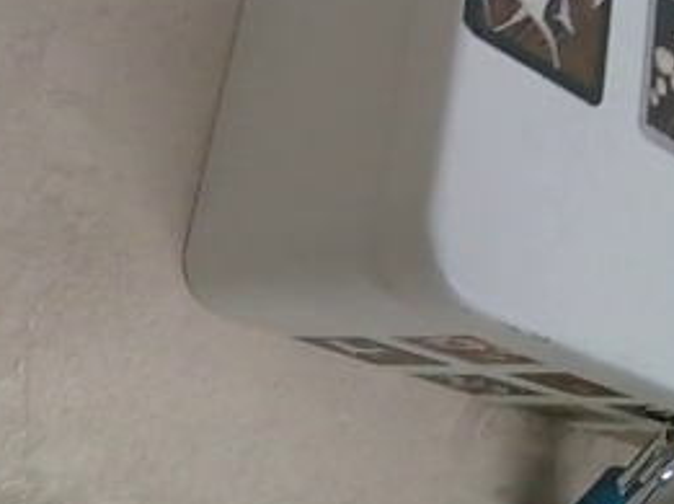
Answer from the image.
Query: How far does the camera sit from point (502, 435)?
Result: 297 mm
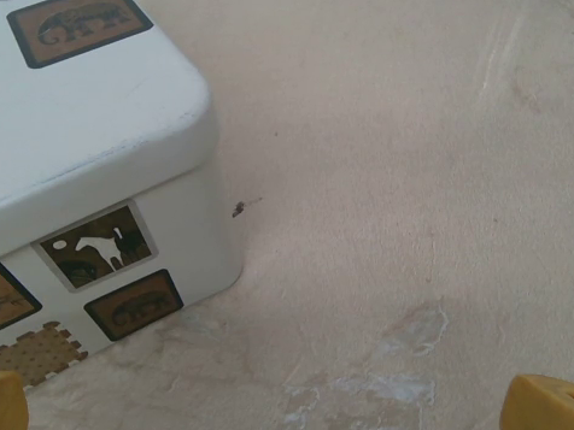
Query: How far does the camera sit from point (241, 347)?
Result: 168 mm
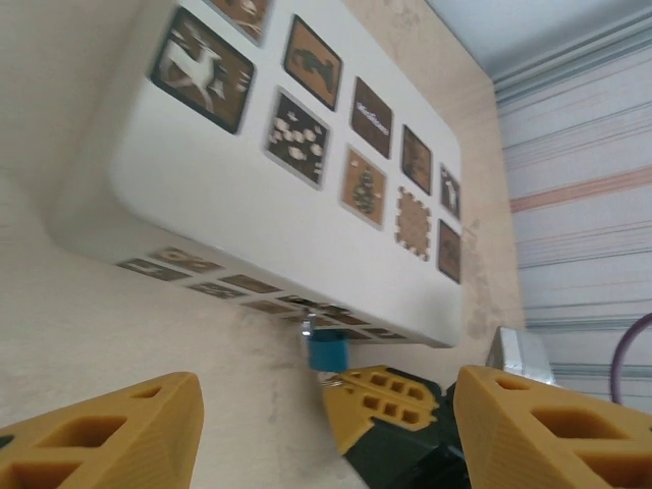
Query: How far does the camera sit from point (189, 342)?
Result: 220 mm
